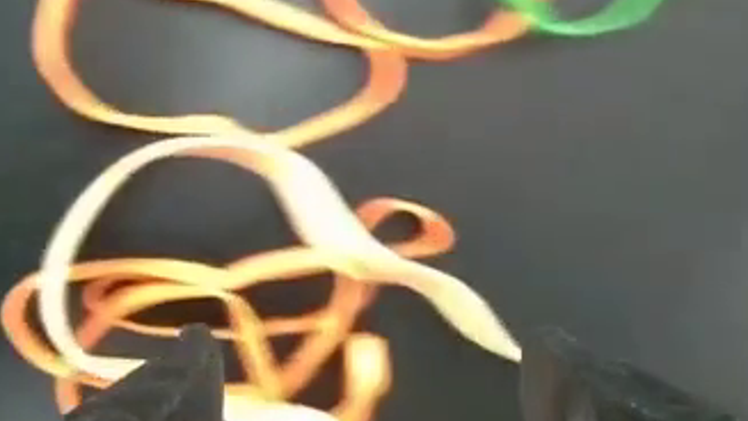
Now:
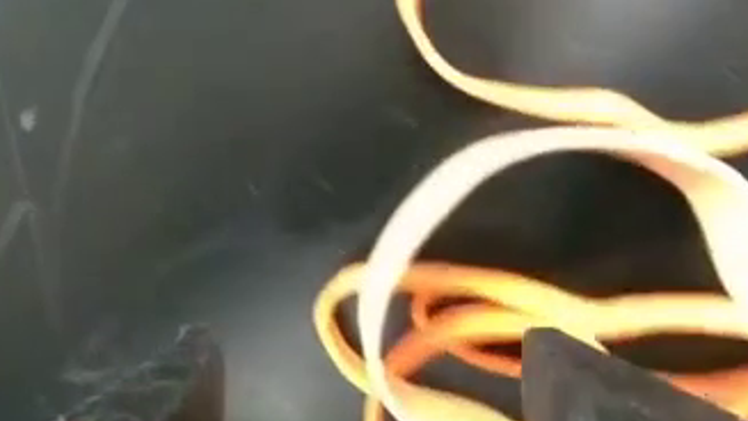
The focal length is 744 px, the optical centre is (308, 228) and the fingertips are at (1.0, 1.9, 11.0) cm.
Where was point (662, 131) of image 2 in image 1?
[247, 136]
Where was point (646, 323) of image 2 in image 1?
[259, 276]
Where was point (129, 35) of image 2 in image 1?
out of view
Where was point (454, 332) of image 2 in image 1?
[120, 308]
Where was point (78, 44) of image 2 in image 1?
out of view
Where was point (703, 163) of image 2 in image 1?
[282, 154]
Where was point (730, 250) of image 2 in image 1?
[308, 214]
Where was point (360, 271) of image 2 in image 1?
[37, 271]
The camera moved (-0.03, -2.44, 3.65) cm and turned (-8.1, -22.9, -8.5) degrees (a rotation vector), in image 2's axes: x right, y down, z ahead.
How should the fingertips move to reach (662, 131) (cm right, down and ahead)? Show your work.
Same point in image 1: (247, 136)
Lens distortion: small
With the camera's turn undone = (247, 136) rotated by (8.1, 22.9, 8.5) degrees = (579, 32)
Disparity in y = 32 - 131 = -99 px
Pixels from centre = 32 - 228 = -196 px
Depth = (focal length · move down - pixels from centre · move ahead) / disparity = (744 · (-2.44) - (-196) · 3.65) / (-99) = (-1815.36 - (-715.4)) / (-99) = -1099.96 / (-99) = 11.1 cm
Right of the camera = (x - centre x) · depth / focal length = (662 - 308) · 11.1 / 744 = 5.3 cm
Down from the camera = (y - centre y) · depth / focal length = (131 - 228) · 11.1 / 744 = -1.4 cm
Offset = (right, down, depth) - fingertips = (5.3, -1.4, 11.1) - (1.0, 1.9, 11.0) = (4.3, -3.3, 0.1) cm
Is that point where the fingertips would close? no
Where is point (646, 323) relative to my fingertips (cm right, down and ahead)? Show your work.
Same point in image 1: (259, 276)
Lens distortion: small
With the camera's turn undone = (259, 276) rotated by (8.1, 22.9, 8.5) degrees = (567, 184)
Disparity in y = 184 - 323 = -139 px
Pixels from centre = 184 - 228 = -44 px
Depth = (focal length · move down - pixels from centre · move ahead) / disparity = (744 · (-2.44) - (-44) · 3.65) / (-139) = (-1815.36 - (-160.6)) / (-139) = -1654.76 / (-139) = 11.9 cm
Right of the camera = (x - centre x) · depth / focal length = (646 - 308) · 11.9 / 744 = 5.4 cm
Down from the camera = (y - centre y) · depth / focal length = (323 - 228) · 11.9 / 744 = 1.5 cm
Offset = (right, down, depth) - fingertips = (5.4, 1.5, 11.9) - (1.0, 1.9, 11.0) = (4.4, -0.4, 0.9) cm
Is that point where the fingertips would close? maybe
